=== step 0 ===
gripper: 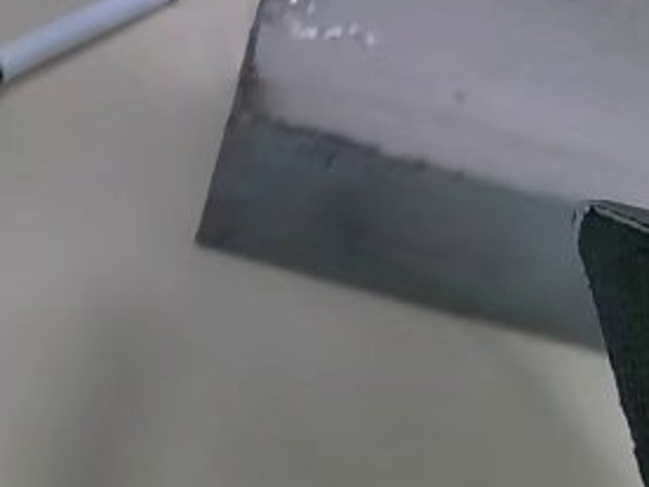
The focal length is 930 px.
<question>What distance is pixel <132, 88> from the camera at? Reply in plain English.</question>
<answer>Looking through the camera, pixel <132, 88> is about 24.1cm away.</answer>
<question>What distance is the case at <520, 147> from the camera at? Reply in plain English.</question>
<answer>From the viewpoint of this photo, the case at <520, 147> is 26.4cm away.</answer>
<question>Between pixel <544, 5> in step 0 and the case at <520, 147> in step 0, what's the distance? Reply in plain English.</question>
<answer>The actual distance between pixel <544, 5> in step 0 and the case at <520, 147> in step 0 is close to 4.4cm.</answer>
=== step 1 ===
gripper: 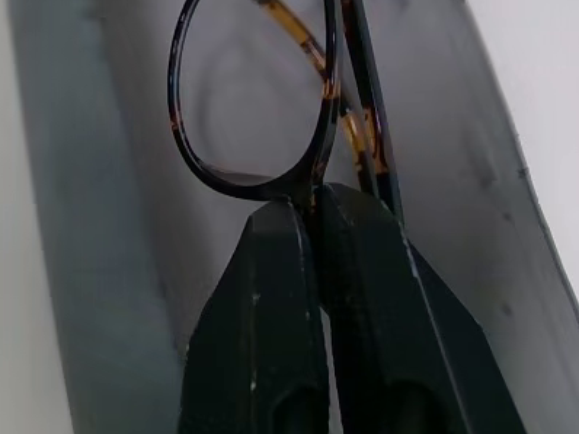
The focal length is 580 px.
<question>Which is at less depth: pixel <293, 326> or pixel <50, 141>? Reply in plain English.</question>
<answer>Of the two, pixel <293, 326> and pixel <50, 141>, the one nearest the camera is pixel <293, 326>.</answer>
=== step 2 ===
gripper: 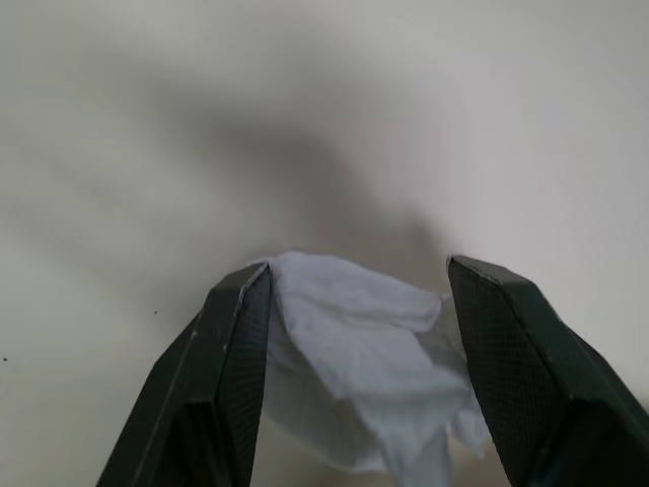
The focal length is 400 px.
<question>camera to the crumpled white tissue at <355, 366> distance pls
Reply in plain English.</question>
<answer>The distance from the camera to the crumpled white tissue at <355, 366> is 8.7cm.</answer>
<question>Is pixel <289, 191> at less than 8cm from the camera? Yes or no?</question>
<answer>no</answer>
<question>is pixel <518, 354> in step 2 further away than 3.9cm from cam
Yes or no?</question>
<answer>yes</answer>
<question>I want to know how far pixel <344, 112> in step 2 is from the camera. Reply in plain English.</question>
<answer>The range from the camera to pixel <344, 112> in step 2 is 12.1cm.</answer>
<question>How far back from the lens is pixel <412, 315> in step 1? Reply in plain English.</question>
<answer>The distance between the camera and pixel <412, 315> in step 1 comes out to 6.5cm.</answer>
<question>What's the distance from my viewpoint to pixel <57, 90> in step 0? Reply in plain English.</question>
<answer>Seen from the camera, pixel <57, 90> in step 0 lies at a depth of 23.3cm.</answer>
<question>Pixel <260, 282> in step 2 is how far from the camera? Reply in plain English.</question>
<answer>The distance from the camera to pixel <260, 282> in step 2 is 8.6cm.</answer>
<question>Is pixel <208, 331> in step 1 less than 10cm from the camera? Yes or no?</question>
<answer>yes</answer>
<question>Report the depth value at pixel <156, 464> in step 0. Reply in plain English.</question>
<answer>The distance from the camera to pixel <156, 464> in step 0 is 17.3cm.</answer>
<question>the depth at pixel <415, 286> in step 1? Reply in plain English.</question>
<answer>The distance between the camera and pixel <415, 286> in step 1 comes out to 6.9cm.</answer>
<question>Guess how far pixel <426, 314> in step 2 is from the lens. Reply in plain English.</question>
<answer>The z-distance from the camera to pixel <426, 314> in step 2 is 9.7cm.</answer>
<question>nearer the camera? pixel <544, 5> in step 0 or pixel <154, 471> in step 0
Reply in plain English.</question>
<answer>Comparing pixel <544, 5> in step 0 with pixel <154, 471> in step 0, the nearer to the camera is pixel <154, 471> in step 0.</answer>
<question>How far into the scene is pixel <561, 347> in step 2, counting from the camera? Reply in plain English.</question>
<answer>The camera sees pixel <561, 347> in step 2 at a depth of 6.2cm.</answer>
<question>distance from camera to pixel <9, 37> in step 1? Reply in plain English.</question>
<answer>The range from the camera to pixel <9, 37> in step 1 is 13.2cm.</answer>
